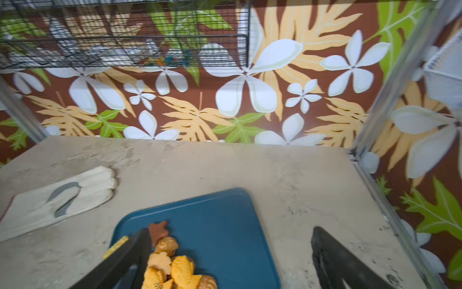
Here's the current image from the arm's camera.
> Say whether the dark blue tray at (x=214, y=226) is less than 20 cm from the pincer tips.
nope
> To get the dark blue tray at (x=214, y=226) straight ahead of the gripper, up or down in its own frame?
down
